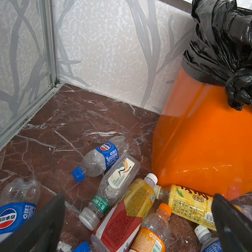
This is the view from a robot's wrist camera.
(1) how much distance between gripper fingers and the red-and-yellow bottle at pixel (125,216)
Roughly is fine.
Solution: 226 mm
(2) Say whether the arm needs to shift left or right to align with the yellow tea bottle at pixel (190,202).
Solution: right
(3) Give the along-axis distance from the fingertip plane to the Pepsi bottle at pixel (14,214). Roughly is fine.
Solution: 94 mm
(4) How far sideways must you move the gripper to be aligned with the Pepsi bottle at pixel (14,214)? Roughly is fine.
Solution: 202 mm left
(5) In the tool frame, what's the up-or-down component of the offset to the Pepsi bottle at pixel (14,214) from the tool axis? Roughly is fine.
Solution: 153 mm down
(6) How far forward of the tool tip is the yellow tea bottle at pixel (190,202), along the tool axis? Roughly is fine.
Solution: 159 mm
